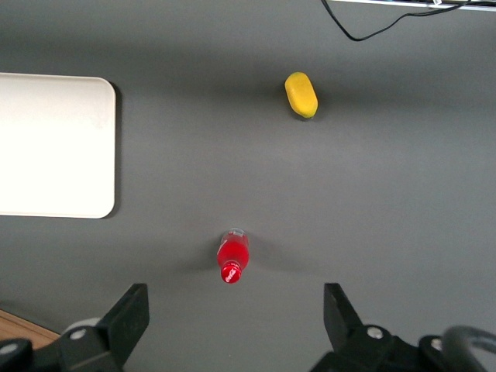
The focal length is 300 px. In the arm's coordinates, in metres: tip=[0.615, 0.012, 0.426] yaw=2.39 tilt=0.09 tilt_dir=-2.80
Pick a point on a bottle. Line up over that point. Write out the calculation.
Bottle: at (233, 256)
Where the gripper would land: (239, 202)
Offset right in the image ≈ -0.009 m
Offset up in the image ≈ -0.068 m
Image right, in the arm's axes = (cos(yaw), sin(yaw)) = (cos(2.39), sin(2.39)) = (-0.731, 0.683)
Image up, in the arm's axes = (-sin(yaw), cos(yaw)) = (-0.683, -0.731)
Move = offset right × image right + offset up × image up = -0.009 × (-0.731, 0.683) + (-0.068) × (-0.683, -0.731) = (0.053, 0.044) m
Target = tip + move = (0.615, 0.012) + (0.053, 0.044) = (0.668, 0.056) m
Length of the move = √(0.053² + 0.044²) = 0.069 m
Lined up before the move (within 0.02 m)? 0.069 ≥ 0.02, so no
